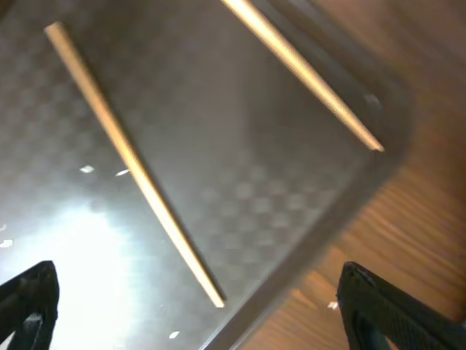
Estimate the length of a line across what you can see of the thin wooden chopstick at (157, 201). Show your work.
True size ≈ 24.6 cm
Edges: (51, 24), (220, 306)
Apparent size = √((220 − 51)² + (306 − 24)²) = 329 px
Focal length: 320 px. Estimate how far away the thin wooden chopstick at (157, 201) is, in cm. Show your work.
Depth = focal length × true size ÷ apparent size = 320 × 24.6 ÷ 329 = 23.9 cm
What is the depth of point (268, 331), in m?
0.249
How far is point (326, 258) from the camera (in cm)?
24.1
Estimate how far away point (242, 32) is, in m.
0.225
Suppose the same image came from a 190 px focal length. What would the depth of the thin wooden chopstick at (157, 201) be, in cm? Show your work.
Depth = focal length × true size ÷ apparent size = 190 × 24.6 ÷ 329 = 14.2 cm
